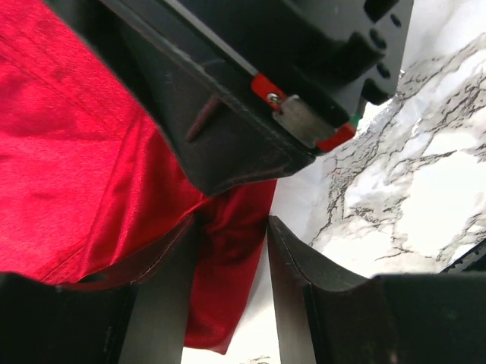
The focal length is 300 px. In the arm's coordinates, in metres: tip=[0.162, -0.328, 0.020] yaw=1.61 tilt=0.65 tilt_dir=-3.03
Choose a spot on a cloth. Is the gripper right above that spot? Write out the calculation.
Cloth: pixel (95, 186)
Spot straight below the gripper: (232, 220)
Error right in the picture ≈ -0.072 m
Error up in the picture ≈ 0.017 m
Picture right, in the arm's axes = (cos(yaw), sin(yaw)) = (cos(1.61), sin(1.61)) = (-0.039, 0.999)
Picture up, in the arm's axes = (-sin(yaw), cos(yaw)) = (-0.999, -0.039)
Move = error right * picture right + error up * picture up = -0.072 * (-0.039, 0.999) + 0.017 * (-0.999, -0.039) = (-0.014, -0.073) m
Target = tip + move = (0.162, -0.328) + (-0.014, -0.073) = (0.148, -0.401) m
Distance to move = sqrt((-0.014)^2 + (-0.073)^2) = 0.074 m
Lined up (within 0.02 m)? 0.074 >= 0.02, so no
